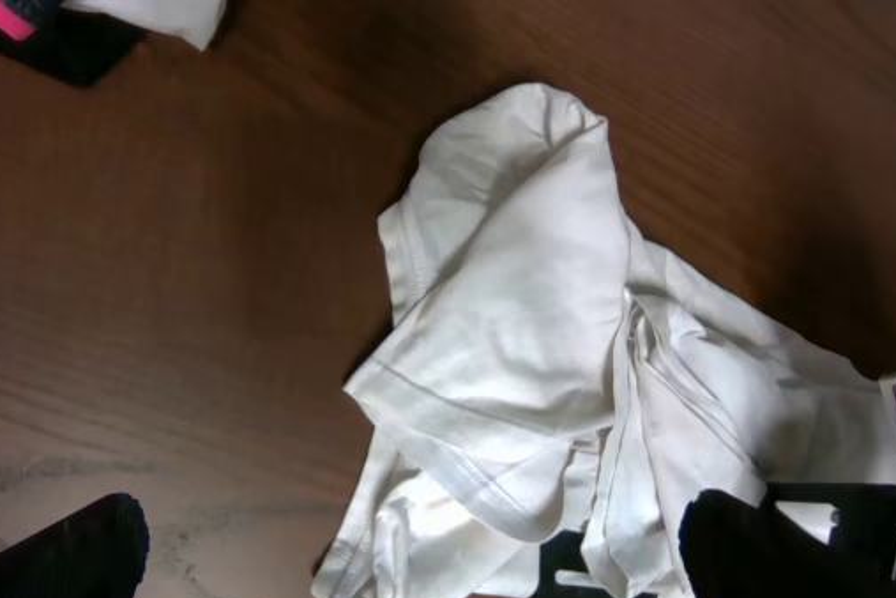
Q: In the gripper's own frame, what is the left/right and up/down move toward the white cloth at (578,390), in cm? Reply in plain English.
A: In the gripper frame, pointing the fingers straight at the white cloth at (578,390) calls for a shift of 8.9 cm right and 10.1 cm down.
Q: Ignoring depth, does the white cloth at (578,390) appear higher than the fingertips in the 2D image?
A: Yes.
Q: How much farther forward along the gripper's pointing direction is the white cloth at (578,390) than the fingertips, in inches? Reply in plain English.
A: For the fingertips to be even with the white cloth at (578,390), the arm must advance 7.7 in.
